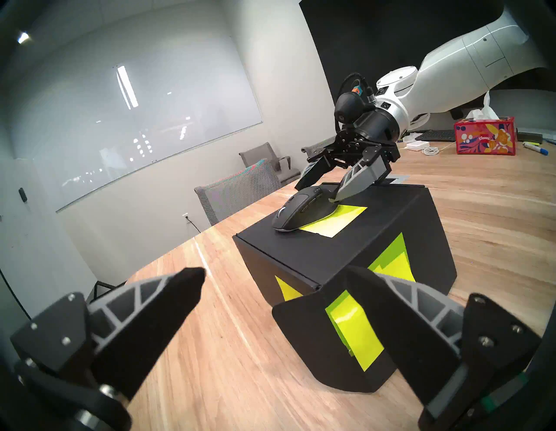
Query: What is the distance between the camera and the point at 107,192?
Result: Roughly 2.10 m.
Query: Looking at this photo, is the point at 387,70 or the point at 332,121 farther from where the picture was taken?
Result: The point at 332,121.
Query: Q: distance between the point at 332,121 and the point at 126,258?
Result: Roughly 2.68 m.
